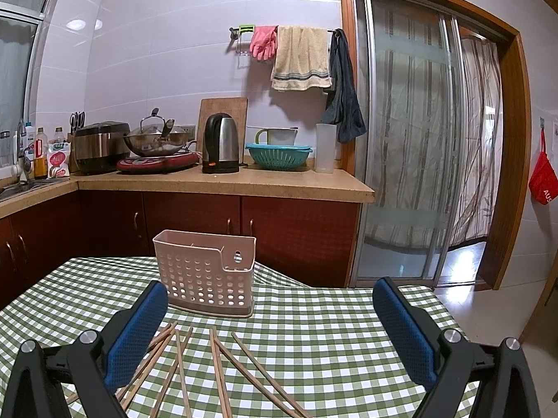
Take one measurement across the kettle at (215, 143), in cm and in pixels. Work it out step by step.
True size ≈ 13.4 cm
Edge pixels: (203, 143), (238, 143)
Apparent size = 238 − 203 = 35 px
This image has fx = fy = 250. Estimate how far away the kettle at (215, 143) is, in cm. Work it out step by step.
Distance from the camera = focal length × true size ÷ apparent size = 250 × 13.4 ÷ 35 = 95.7 cm
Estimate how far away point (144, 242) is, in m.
0.87
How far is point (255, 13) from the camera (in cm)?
108.3
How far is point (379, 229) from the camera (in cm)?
159.7
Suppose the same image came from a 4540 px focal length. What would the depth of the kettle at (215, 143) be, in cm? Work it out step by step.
Distance from the camera = focal length × true size ÷ apparent size = 4540 × 13.4 ÷ 35 = 1738.2 cm
